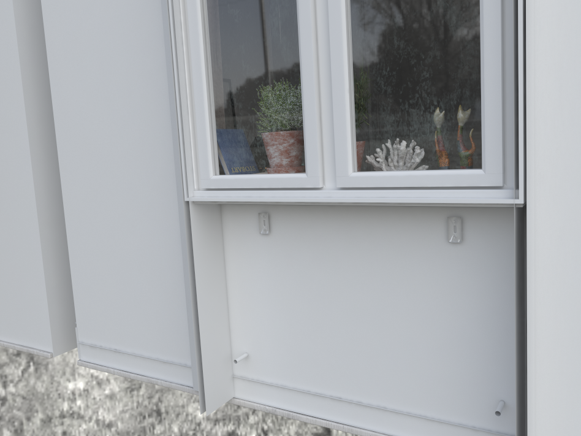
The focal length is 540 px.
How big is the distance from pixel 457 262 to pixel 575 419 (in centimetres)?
51

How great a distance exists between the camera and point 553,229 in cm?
144

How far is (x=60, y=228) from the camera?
272 centimetres

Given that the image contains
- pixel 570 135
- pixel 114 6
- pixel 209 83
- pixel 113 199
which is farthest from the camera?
pixel 113 199

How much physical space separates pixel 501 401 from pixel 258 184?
3.20 feet

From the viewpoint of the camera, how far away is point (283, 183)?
1.71m

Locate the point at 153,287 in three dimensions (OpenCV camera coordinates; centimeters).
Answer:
(-57, 29, 227)

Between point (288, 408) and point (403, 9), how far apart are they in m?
1.41

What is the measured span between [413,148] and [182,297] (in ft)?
3.80

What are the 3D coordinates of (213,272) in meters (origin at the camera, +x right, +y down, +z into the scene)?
(-0.28, 0.20, 2.00)

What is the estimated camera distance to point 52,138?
2.67 metres

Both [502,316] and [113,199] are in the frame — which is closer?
[502,316]

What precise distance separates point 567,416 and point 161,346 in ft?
5.02

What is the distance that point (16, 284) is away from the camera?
9.13 ft

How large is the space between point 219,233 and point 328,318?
513 millimetres

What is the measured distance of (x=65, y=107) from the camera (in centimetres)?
239

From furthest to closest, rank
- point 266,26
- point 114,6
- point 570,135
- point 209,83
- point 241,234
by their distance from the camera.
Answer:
point 114,6, point 241,234, point 209,83, point 266,26, point 570,135

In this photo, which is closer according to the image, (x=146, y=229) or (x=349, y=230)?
(x=349, y=230)

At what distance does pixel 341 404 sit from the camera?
6.19 ft

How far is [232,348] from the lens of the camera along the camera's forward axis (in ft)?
6.89

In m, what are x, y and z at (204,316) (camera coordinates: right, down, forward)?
(-0.31, 0.35, 1.96)

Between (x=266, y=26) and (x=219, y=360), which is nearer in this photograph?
(x=266, y=26)

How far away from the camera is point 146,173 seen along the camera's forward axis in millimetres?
2196
